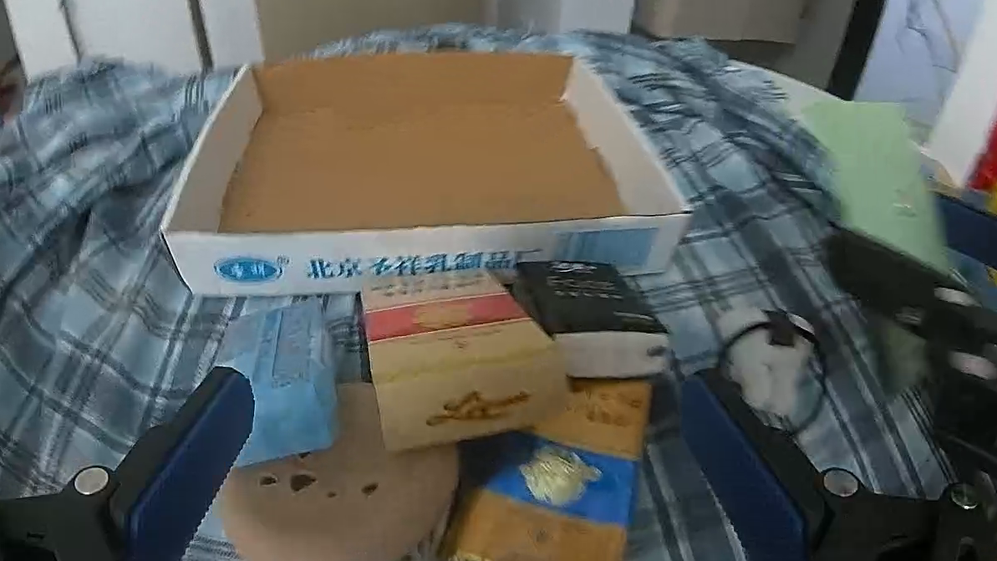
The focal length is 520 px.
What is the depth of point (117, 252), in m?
0.23
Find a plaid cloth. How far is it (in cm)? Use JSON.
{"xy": [73, 332], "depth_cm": 17.6}
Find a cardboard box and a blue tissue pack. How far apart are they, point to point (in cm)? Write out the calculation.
Cardboard box: at (459, 359), depth ~ 14.9 cm
Blue tissue pack: at (278, 347), depth ~ 16.4 cm
Gap across the image ~ 6.2 cm
Depth gap = 16.4 - 14.9 = 1.5 cm
Straight-line distance = sqrt(gap across the image**2 + depth gap**2) = sqrt(6.2**2 + 1.5**2) = 6.4 cm
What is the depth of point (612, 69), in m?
0.40
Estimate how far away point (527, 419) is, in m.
0.14
